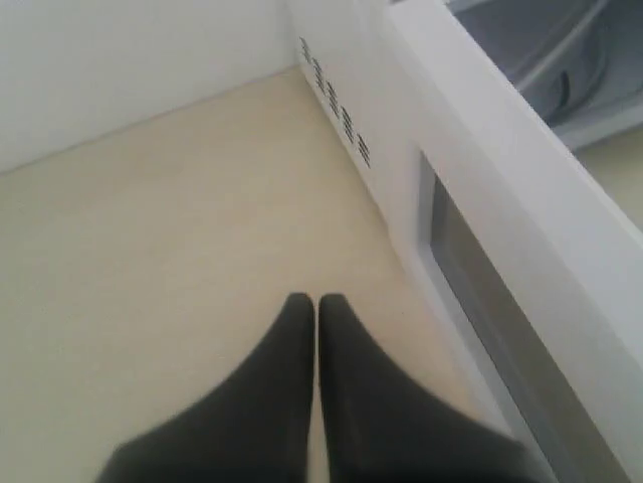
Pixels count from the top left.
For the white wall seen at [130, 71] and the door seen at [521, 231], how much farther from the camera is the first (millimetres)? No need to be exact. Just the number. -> 381
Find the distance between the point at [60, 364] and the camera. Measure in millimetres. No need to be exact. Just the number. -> 460
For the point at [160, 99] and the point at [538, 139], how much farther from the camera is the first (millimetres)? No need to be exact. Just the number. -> 419
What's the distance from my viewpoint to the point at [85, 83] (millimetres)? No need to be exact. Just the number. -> 564
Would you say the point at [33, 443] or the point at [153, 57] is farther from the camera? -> point at [153, 57]
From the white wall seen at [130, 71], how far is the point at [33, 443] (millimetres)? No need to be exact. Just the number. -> 389
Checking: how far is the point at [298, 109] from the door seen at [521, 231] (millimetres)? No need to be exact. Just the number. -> 442
